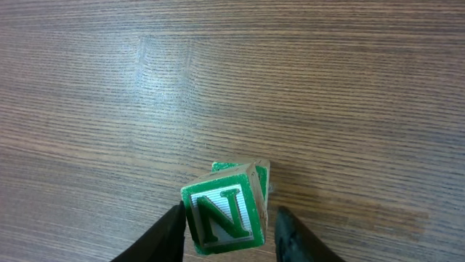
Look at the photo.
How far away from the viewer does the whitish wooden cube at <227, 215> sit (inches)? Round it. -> Its depth is about 4in.
